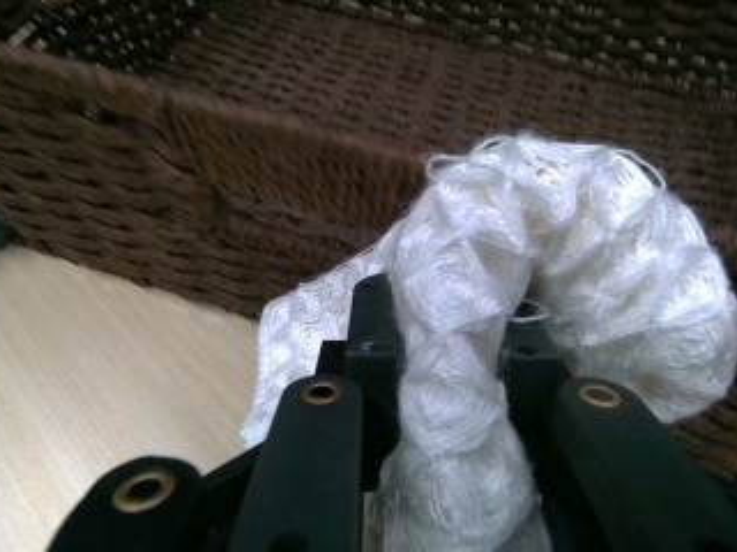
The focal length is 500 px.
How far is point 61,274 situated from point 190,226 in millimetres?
107

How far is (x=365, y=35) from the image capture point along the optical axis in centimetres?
35.0

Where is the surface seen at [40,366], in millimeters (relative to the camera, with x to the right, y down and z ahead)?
(-137, 38, 211)

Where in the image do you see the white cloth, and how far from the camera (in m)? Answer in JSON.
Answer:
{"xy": [537, 265], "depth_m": 0.085}

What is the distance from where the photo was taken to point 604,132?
29.5 centimetres

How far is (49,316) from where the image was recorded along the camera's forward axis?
22.4 centimetres

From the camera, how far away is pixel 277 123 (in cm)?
11.7

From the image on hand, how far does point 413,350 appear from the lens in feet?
0.26

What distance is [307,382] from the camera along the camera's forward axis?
0.240 ft

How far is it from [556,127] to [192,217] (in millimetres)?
227

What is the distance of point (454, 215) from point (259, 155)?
64mm

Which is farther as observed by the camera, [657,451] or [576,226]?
[576,226]

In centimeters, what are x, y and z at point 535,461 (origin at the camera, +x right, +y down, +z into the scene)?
(2.6, 2.8, 7.6)

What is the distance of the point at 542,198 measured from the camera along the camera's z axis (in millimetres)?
81

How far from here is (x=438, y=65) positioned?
33.2 centimetres

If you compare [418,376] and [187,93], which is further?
[187,93]

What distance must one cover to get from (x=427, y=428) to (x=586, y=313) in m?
0.03

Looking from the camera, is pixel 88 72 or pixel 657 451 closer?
pixel 657 451
